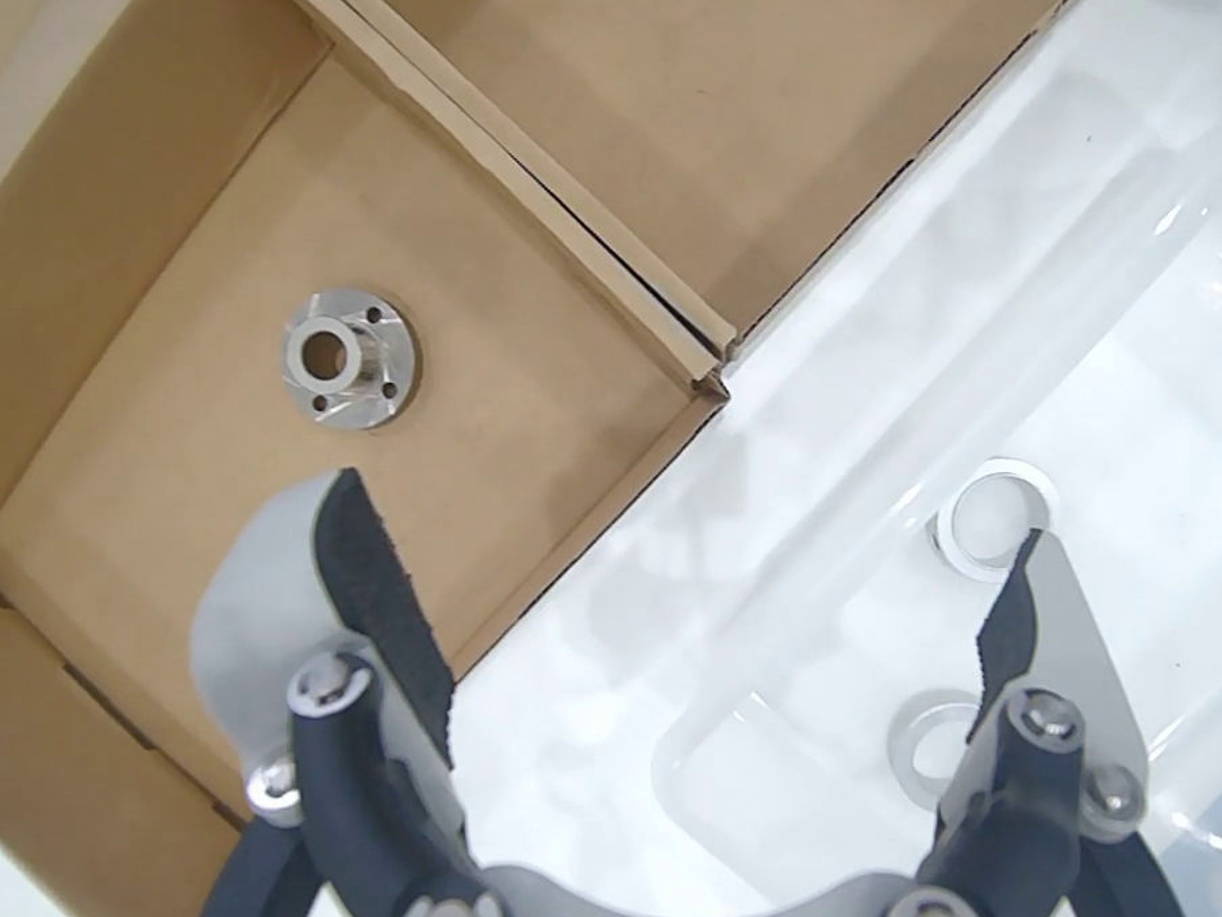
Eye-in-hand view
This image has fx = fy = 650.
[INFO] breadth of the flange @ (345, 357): 4.9 centimeters
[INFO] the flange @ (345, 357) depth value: 25.2 centimeters
